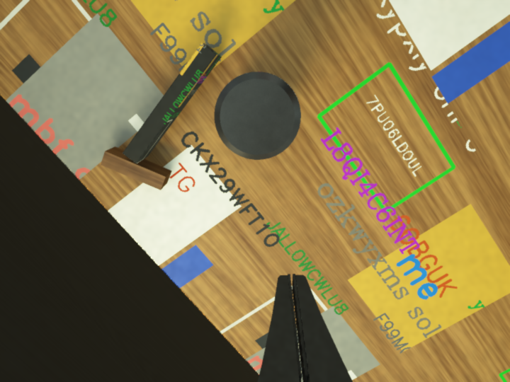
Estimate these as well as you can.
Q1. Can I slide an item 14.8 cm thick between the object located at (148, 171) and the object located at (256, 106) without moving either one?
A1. no

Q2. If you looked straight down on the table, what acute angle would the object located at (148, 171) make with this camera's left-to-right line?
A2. approximately 24 degrees

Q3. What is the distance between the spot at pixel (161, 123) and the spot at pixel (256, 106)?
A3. approximately 13.2 cm

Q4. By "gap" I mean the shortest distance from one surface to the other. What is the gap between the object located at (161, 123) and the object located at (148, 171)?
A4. approximately 0.4 cm

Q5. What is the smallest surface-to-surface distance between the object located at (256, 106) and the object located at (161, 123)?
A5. approximately 2.8 cm

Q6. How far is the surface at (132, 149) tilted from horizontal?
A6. approximately 0 degrees

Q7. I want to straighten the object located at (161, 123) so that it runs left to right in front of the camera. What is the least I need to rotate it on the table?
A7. approximately 51 degrees

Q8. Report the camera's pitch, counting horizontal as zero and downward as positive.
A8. approximately 73 degrees

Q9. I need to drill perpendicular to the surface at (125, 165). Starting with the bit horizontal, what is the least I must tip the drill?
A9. approximately 90 degrees

